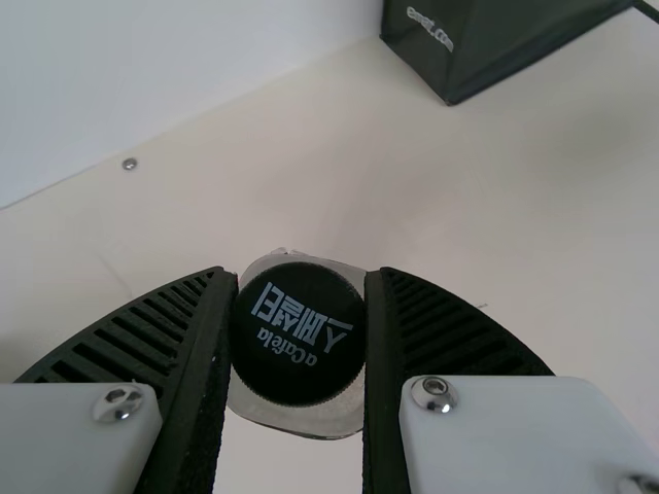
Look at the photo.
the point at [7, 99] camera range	32 centimetres
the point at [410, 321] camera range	10 centimetres
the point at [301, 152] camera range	41 centimetres
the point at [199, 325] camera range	10 centimetres
